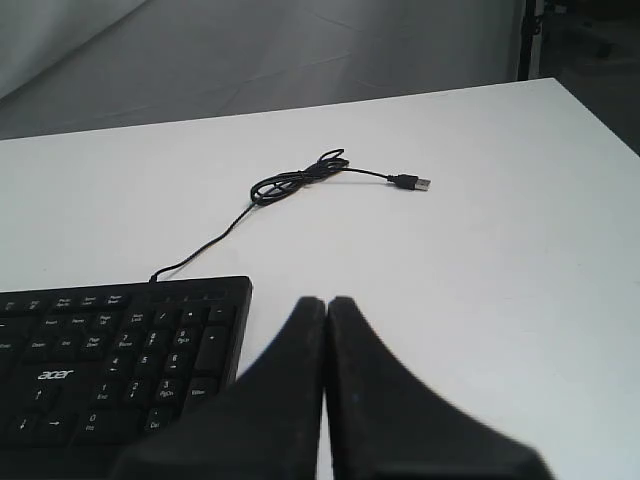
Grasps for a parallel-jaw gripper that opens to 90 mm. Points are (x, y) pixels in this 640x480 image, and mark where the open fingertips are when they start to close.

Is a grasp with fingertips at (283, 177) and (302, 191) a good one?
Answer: Yes

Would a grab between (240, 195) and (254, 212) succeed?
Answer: No

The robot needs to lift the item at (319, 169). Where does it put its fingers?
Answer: [[254, 182], [290, 206]]

